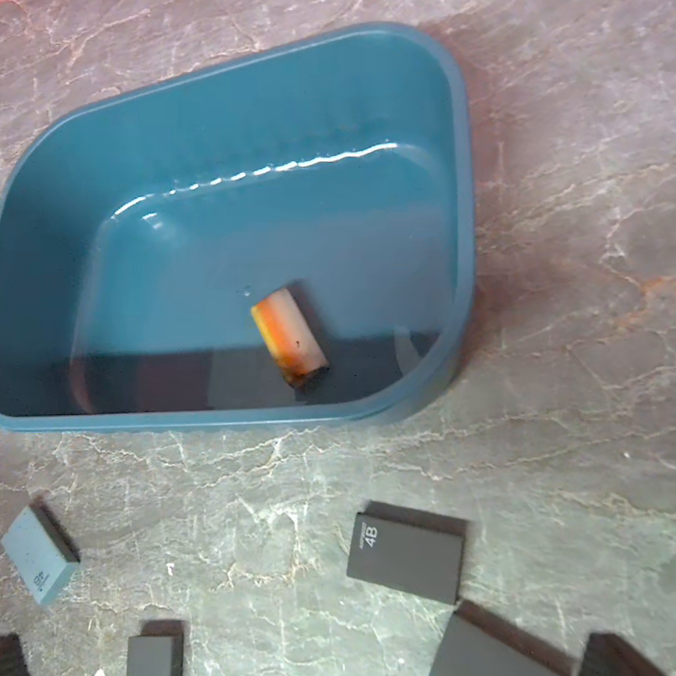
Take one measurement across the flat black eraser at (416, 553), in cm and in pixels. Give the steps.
True size ≈ 4.5 cm
Edge pixels: (351, 539), (463, 563)
Size in pixels = √((463 - 351)² + (563 - 539)²) = 115 px
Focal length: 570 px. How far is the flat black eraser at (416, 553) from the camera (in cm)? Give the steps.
Depth = focal length · true size / size in pixels = 570 · 4.5 / 115 = 22.3 cm
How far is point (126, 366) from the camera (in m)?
0.32
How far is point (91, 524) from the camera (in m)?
0.30
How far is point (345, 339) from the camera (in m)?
0.27
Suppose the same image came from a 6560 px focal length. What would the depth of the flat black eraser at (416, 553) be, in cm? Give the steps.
Depth = focal length · true size / size in pixels = 6560 · 4.5 / 115 = 256.7 cm
